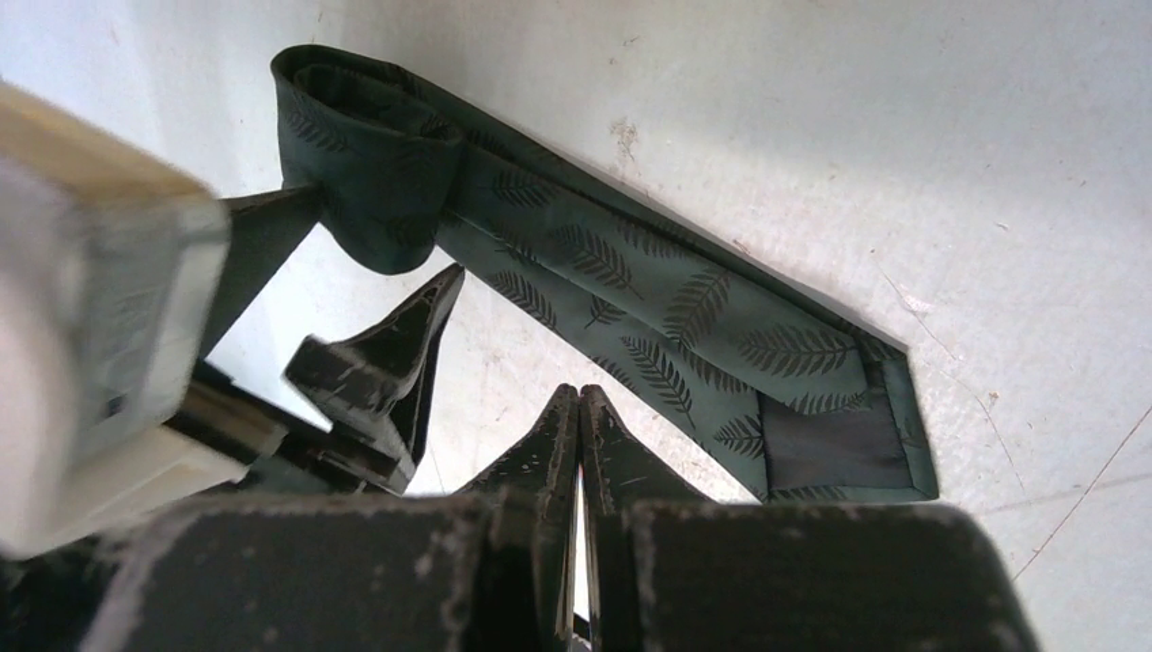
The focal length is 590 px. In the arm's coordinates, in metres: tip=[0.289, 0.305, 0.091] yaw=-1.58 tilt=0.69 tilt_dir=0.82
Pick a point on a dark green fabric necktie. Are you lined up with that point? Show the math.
Dark green fabric necktie: pixel (769, 379)
Going straight down, the gripper lands at: (688, 299)
Gap right in the image ≈ 0.031 m
Gap up in the image ≈ -0.023 m
Image right, in the arm's axes = (cos(yaw), sin(yaw)) = (cos(-1.58), sin(-1.58)) = (-0.009, -1.000)
Image up, in the arm's axes = (-sin(yaw), cos(yaw)) = (1.000, -0.009)
Move = gap right * image right + gap up * image up = 0.031 * (-0.009, -1.000) + (-0.023) * (1.000, -0.009) = (-0.023, -0.031) m
New position = tip + move = (0.289, 0.305) + (-0.023, -0.031) = (0.266, 0.274) m
Length of the move = sqrt((-0.023)^2 + (-0.031)^2) = 0.039 m
Lined up (within 0.02 m)? 0.039 >= 0.02, so no
